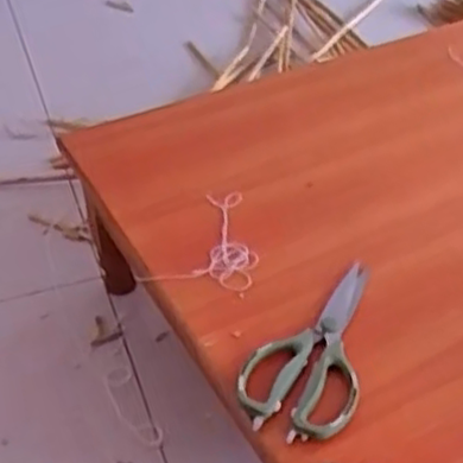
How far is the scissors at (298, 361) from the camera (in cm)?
72.5
